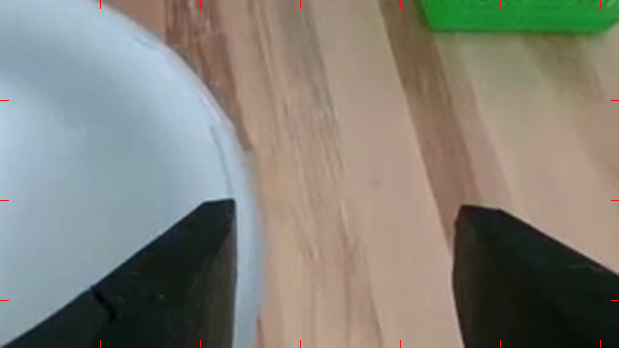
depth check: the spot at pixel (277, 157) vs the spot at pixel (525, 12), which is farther spot at pixel (525, 12)
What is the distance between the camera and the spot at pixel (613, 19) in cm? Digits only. 46.3
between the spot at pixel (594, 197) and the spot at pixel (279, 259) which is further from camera spot at pixel (594, 197)
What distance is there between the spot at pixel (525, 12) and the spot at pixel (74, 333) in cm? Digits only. 42.2
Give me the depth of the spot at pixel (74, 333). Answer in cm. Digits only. 6.7
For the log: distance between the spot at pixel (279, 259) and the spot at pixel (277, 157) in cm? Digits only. 5.6
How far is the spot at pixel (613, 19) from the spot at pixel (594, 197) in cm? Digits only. 12.2
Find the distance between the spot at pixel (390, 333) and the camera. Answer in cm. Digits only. 34.8
